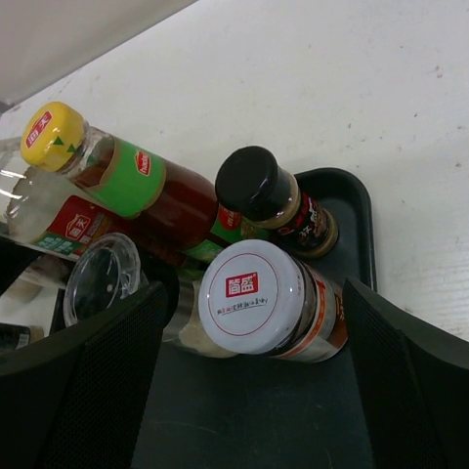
Question: Width of the small black-capped bottle @ (255, 188) please. In centimetres, please.
Answer: 3.6 cm

Question: Give an estimate of the distance between the white-lidded jar @ (266, 303) and the small black-capped bottle @ (255, 188). In centimetres, please.
Answer: 6.3 cm

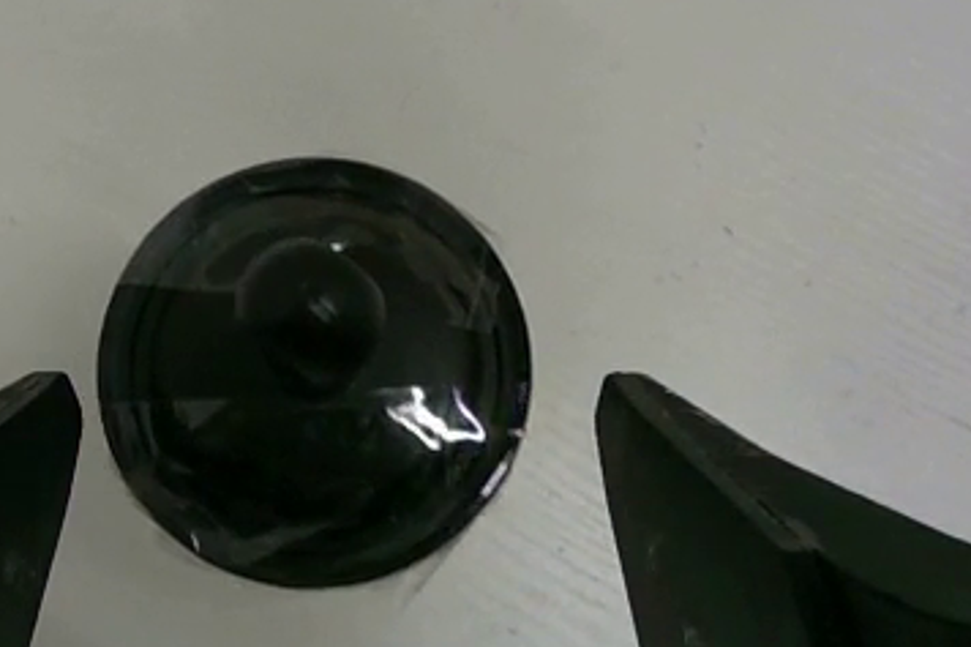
Question: Width of the black lid @ (317, 353) please. In centimetres, please.
Answer: 6.1 cm

